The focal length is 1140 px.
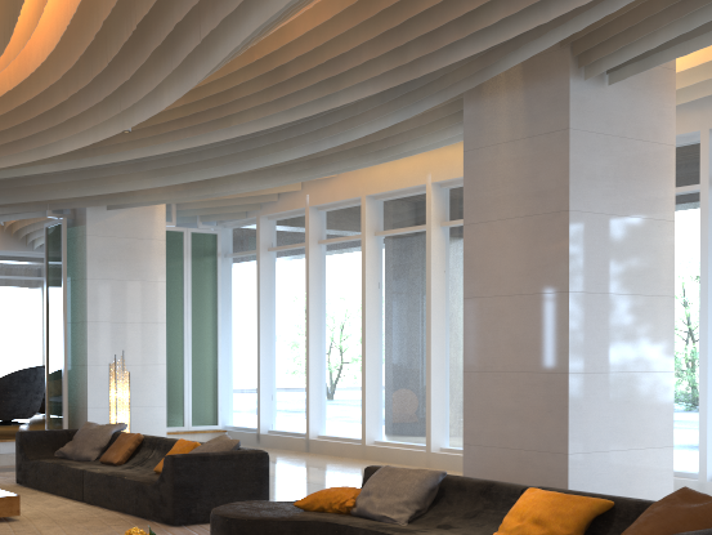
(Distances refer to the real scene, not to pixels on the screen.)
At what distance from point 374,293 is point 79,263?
182 inches

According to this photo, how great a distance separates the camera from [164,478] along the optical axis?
9.12 m

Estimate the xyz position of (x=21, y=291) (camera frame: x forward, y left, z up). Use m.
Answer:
(23.88, 6.95, -0.53)

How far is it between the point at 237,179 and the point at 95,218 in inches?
123

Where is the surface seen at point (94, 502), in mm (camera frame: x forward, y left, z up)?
(10265, 2378, -2129)

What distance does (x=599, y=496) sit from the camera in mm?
6346

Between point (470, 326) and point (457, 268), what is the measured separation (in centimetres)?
433

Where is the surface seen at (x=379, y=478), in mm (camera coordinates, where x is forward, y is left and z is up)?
(7505, -153, -1405)

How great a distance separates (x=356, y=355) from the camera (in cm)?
1566

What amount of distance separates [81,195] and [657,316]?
8.72 m

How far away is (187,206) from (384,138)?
6.47 metres

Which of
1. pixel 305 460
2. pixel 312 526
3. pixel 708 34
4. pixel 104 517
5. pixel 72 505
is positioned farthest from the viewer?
pixel 305 460

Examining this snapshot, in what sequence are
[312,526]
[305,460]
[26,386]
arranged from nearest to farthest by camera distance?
[312,526]
[305,460]
[26,386]

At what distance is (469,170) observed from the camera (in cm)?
982

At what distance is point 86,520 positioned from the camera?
30.8 ft

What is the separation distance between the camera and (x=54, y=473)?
11079 millimetres

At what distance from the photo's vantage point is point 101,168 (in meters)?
14.8

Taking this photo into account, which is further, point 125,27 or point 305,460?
point 305,460

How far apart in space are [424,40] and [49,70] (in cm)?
389

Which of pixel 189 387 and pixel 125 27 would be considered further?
pixel 189 387

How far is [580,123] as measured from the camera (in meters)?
8.95

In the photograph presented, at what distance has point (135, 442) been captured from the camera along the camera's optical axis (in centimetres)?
1112

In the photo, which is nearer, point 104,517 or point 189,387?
point 104,517
